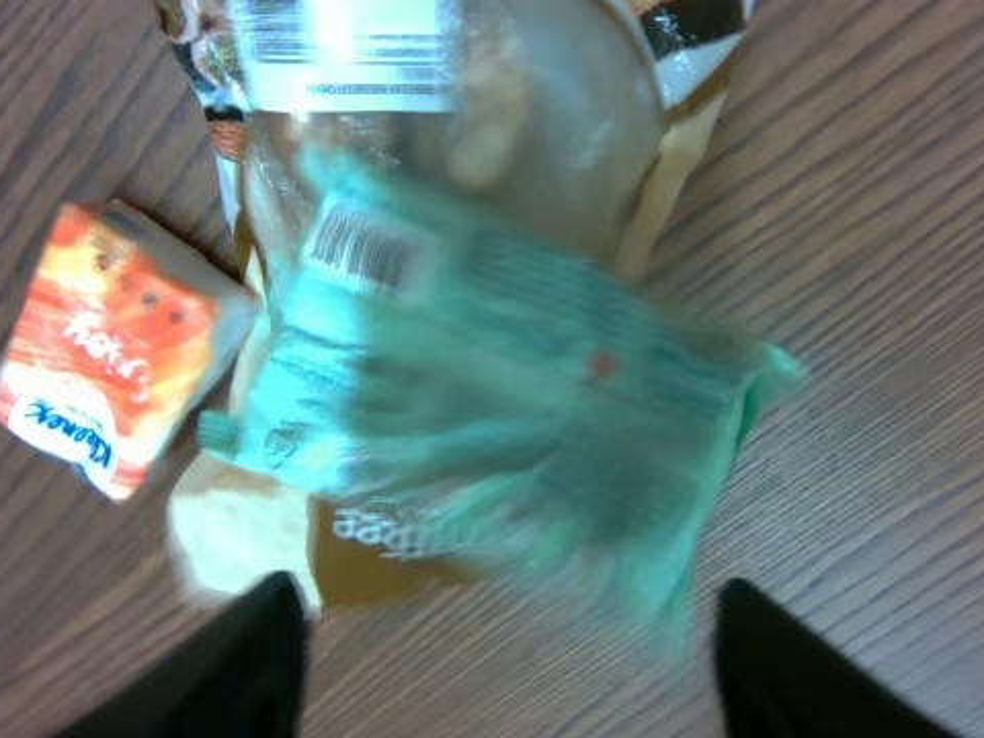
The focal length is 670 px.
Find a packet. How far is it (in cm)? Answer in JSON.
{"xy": [134, 320], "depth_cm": 18.3}
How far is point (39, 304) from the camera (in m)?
0.184
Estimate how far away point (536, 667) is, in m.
0.265
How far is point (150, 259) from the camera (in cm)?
18.2
